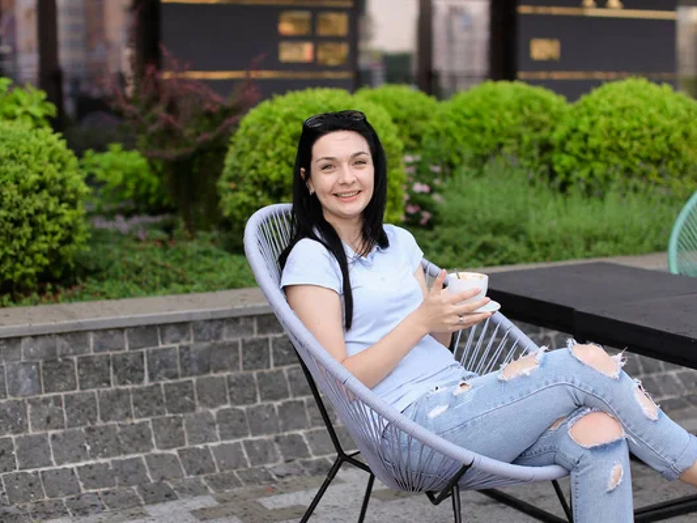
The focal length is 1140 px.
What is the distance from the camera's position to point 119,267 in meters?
5.41

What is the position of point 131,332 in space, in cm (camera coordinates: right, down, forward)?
(-80, 26, 421)

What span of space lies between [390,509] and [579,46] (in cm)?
871

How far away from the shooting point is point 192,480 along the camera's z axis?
4.21 meters

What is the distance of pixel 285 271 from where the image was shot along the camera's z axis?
3.04 metres

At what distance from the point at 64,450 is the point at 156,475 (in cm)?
34

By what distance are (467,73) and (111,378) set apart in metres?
7.77

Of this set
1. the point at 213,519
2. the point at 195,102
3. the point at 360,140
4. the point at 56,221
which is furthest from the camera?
the point at 195,102

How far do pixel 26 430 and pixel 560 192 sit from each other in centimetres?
465

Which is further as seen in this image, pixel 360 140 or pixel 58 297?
pixel 58 297

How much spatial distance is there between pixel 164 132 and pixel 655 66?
724cm

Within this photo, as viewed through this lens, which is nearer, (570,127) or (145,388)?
(145,388)

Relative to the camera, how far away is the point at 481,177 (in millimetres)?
7677

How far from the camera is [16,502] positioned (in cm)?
394

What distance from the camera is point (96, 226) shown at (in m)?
6.99

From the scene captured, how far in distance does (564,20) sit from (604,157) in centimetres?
469

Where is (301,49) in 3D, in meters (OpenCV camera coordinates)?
(-0.42, -1.92, 10.28)

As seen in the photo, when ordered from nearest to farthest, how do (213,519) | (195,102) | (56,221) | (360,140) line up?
(360,140) < (213,519) < (56,221) < (195,102)

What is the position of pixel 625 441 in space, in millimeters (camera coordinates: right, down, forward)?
(675, 438, 2773)

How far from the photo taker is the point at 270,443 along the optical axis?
14.4 ft

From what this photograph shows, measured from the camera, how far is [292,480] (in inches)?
168

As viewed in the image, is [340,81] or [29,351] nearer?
[29,351]

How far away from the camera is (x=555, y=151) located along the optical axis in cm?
776
